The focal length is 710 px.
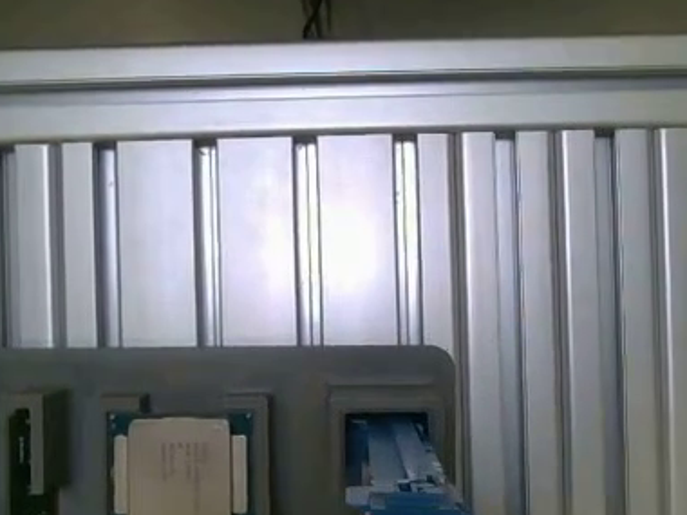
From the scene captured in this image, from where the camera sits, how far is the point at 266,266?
28.1cm

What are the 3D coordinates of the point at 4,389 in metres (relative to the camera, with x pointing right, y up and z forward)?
(-0.128, -0.050, 0.267)

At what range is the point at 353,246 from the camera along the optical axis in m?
0.28

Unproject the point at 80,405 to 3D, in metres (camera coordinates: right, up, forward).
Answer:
(-0.099, -0.056, 0.267)

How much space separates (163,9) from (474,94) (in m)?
0.98

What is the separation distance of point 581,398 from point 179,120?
19.3cm

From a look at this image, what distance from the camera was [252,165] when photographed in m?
0.28

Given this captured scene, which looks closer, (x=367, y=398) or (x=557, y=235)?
(x=367, y=398)

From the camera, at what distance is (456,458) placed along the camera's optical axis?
0.27 m

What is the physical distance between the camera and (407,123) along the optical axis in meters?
0.28

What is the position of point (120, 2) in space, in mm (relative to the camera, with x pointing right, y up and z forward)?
(-351, 400, 1148)

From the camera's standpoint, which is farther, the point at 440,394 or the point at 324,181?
the point at 324,181

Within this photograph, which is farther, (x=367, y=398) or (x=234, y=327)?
(x=234, y=327)

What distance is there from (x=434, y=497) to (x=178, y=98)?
210 millimetres

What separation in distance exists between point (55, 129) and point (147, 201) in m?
0.05

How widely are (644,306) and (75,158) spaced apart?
0.765ft

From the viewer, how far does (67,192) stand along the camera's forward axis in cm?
28.4

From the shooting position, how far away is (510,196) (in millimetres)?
285

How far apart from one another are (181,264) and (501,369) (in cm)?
13.3

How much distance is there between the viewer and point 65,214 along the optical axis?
28.3 centimetres

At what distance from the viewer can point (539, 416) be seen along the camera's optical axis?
276 mm
